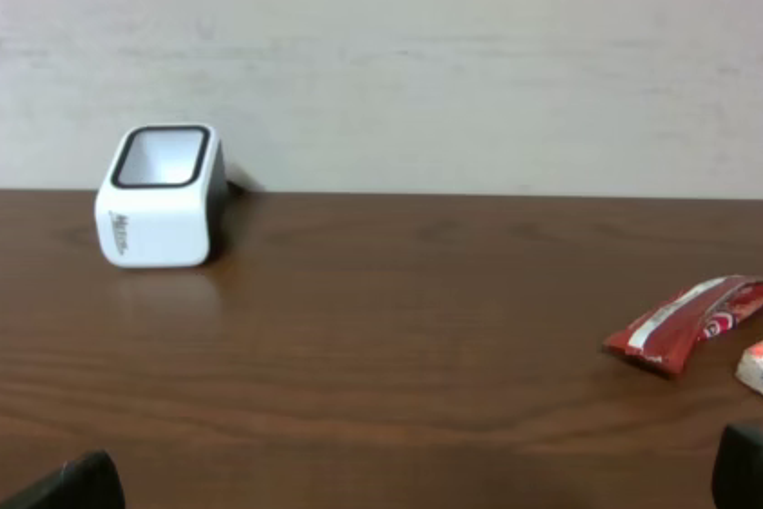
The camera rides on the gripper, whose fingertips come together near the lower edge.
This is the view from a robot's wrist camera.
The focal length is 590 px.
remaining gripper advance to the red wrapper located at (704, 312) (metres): 0.268
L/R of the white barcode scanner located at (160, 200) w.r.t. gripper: left
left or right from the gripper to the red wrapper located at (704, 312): right
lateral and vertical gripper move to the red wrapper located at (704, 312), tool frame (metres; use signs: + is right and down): (0.195, 0.109)
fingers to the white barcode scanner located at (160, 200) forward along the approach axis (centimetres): 36.6
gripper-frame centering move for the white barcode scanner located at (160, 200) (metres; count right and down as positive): (-0.191, 0.064)
